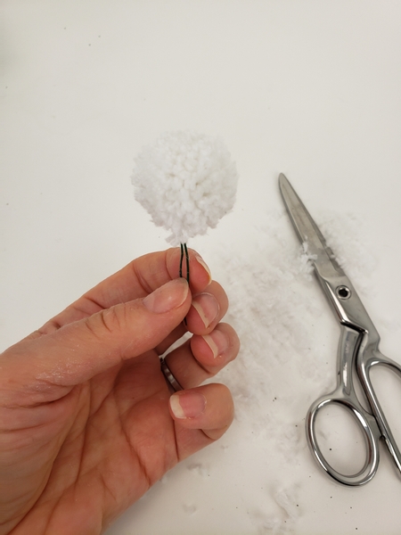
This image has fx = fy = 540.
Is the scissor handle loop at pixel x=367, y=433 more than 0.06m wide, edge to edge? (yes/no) No
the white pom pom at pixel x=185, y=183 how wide ~0.041m
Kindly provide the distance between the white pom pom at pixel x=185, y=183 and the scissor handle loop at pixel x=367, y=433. ~0.148m
